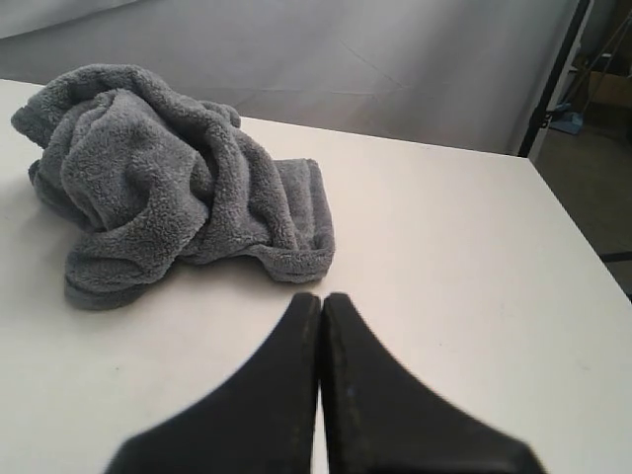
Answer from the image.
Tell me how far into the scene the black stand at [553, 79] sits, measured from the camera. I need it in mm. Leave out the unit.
1016

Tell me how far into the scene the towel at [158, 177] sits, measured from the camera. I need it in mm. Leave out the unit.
343

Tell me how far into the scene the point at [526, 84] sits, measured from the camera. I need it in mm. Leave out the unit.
1048

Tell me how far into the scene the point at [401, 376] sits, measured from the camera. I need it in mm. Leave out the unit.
78

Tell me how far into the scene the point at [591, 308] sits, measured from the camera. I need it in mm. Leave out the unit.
440

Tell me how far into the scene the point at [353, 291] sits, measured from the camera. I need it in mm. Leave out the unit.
409

